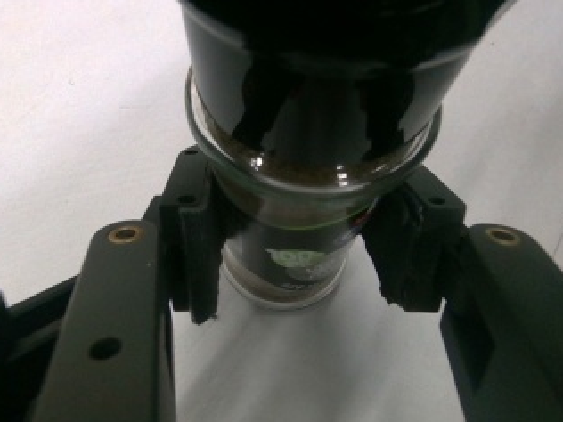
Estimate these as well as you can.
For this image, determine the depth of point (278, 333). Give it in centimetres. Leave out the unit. 12.1
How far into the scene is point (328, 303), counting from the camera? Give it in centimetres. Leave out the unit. 12.6
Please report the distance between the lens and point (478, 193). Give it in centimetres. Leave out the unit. 15.0
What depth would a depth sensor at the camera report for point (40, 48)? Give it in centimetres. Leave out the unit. 17.0
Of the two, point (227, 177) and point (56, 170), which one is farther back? point (56, 170)
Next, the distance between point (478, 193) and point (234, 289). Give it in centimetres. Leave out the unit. 9.9
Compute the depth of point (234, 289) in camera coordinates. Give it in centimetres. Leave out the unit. 12.6
